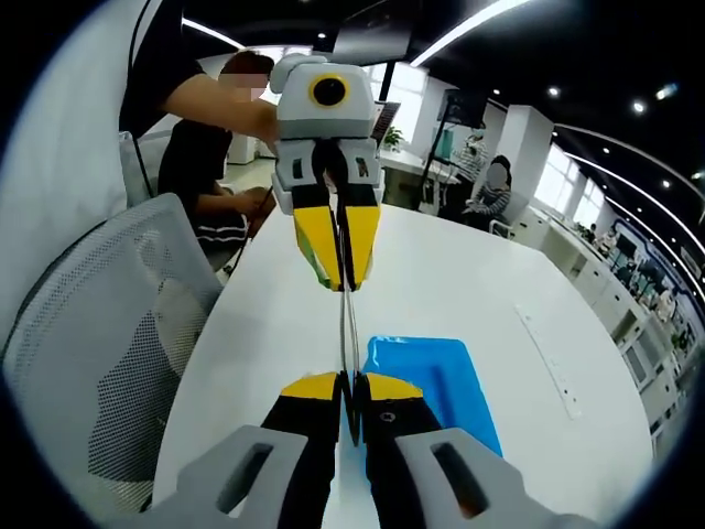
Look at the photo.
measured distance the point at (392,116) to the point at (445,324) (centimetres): 72.4
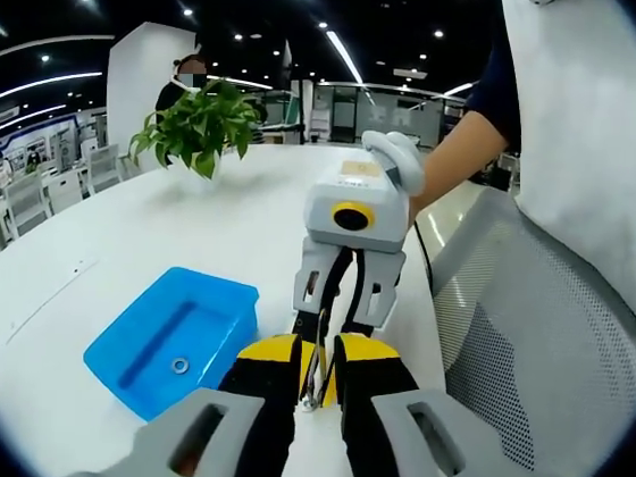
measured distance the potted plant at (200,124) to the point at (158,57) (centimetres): 314.4
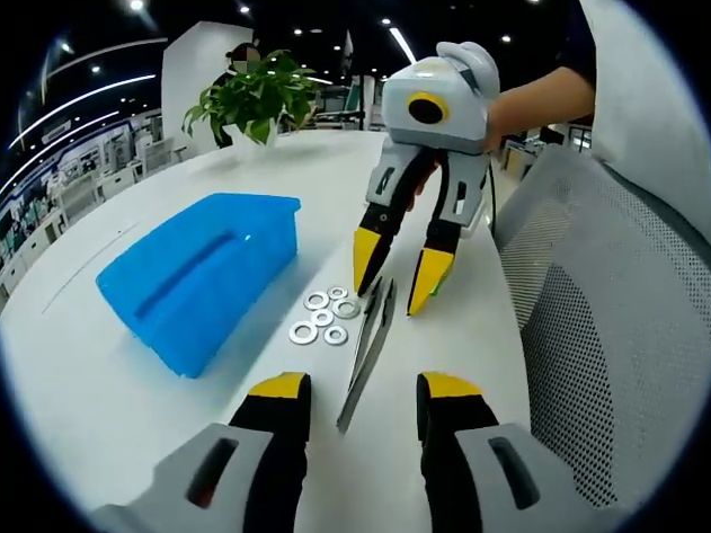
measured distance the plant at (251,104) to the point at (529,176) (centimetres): 62.7
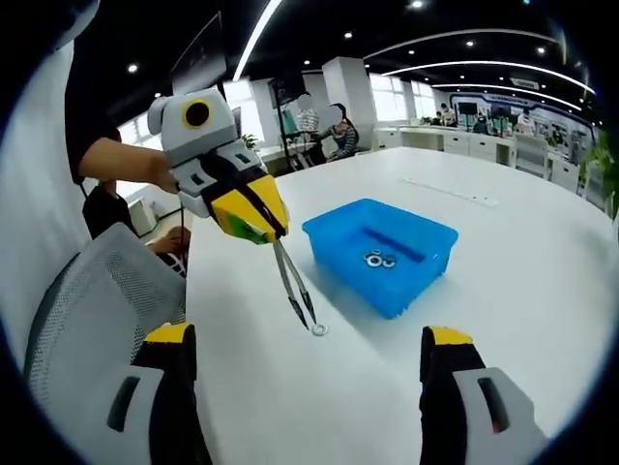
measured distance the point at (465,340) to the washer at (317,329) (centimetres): 14.3
